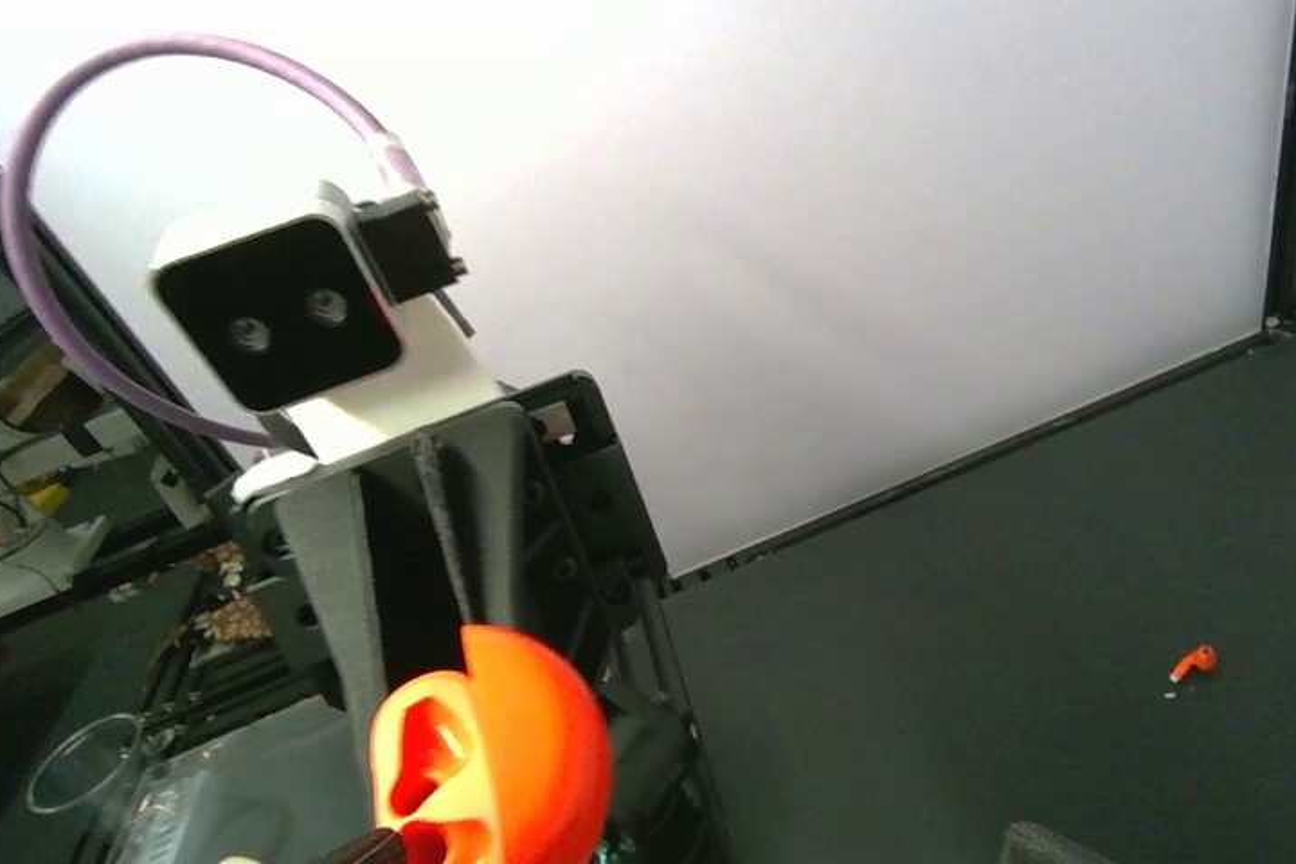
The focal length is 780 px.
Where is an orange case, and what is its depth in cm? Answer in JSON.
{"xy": [488, 738], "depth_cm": 11.6}
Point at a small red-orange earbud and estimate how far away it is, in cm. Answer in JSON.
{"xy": [1205, 657], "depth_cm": 51.2}
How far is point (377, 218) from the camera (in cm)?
17.6
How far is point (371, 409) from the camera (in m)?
0.19
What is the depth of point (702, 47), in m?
0.58
